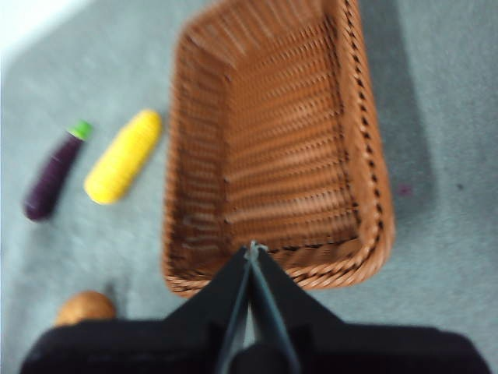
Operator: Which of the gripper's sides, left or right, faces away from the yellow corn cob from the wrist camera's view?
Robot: right
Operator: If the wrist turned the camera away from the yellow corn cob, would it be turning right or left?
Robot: right
